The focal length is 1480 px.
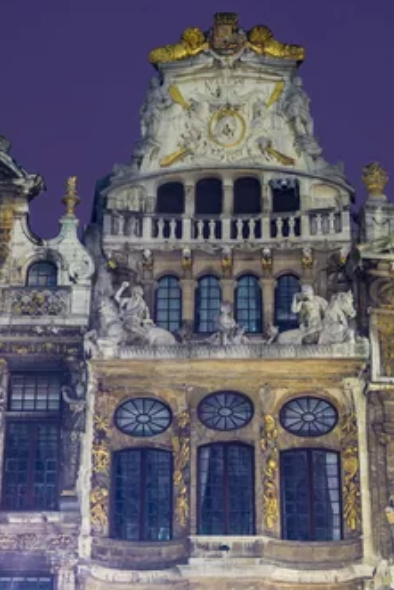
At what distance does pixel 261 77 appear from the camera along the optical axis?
119 ft

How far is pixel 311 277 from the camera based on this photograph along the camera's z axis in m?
34.0

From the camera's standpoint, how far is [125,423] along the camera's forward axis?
32.5 m

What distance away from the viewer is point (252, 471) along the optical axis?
104ft

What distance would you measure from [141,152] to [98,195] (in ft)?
4.76

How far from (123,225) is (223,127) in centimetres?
359

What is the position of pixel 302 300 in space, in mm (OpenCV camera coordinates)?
(2351, 119, 33008)

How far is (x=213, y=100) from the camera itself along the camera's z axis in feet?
118

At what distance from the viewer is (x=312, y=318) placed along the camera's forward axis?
32.8 meters

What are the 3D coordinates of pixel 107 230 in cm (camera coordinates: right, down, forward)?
(-207, -149, 3440)

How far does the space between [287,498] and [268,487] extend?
66 cm

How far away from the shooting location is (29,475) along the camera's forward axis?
31851 mm

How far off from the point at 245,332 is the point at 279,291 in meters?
1.33

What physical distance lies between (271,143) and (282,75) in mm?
1918

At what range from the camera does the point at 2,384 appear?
3257 cm

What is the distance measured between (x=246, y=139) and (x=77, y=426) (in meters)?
8.43

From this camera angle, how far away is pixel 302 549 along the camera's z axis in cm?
3106

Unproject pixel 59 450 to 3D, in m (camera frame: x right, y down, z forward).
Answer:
(-2.98, 3.36, 32.00)

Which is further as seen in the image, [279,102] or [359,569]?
[279,102]
